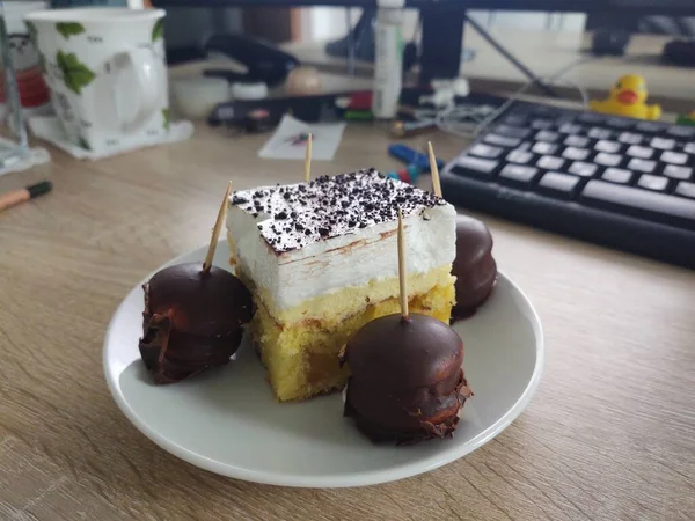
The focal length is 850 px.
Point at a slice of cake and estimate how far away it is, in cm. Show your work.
Position in the image: (334, 269)
Opposite edges: (250, 329), (436, 197)
Apparent span = sqrt((436 - 250)**2 + (329 - 197)**2) = 228 px
True span ~ 9.8 cm
Distance = focal length * true span / apparent span = 850 * 9.8 / 228 = 36.5 cm
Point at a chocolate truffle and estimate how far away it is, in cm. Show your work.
Position in the image: (404, 379)
Opposite edges: (403, 442), (408, 316)
Apparent span = sqrt((408 - 403)**2 + (442 - 316)**2) = 126 px
True span ~ 4.8 cm
Distance = focal length * true span / apparent span = 850 * 4.8 / 126 = 32.4 cm
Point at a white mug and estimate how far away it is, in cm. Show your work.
Position in the image: (104, 73)
Opposite edges: (67, 9), (144, 140)
Apparent span = sqrt((144 - 67)**2 + (140 - 9)**2) = 152 px
True span ~ 10.7 cm
Distance = focal length * true span / apparent span = 850 * 10.7 / 152 = 59.8 cm
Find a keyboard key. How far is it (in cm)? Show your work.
Position in the image: (558, 184)
Opposite edges: (539, 182), (576, 185)
Apparent span = sqrt((576 - 539)**2 + (185 - 182)**2) = 37 px
True span ~ 2.2 cm
Distance = focal length * true span / apparent span = 850 * 2.2 / 37 = 50.5 cm
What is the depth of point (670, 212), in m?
0.46
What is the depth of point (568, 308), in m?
0.42
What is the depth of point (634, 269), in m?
0.46
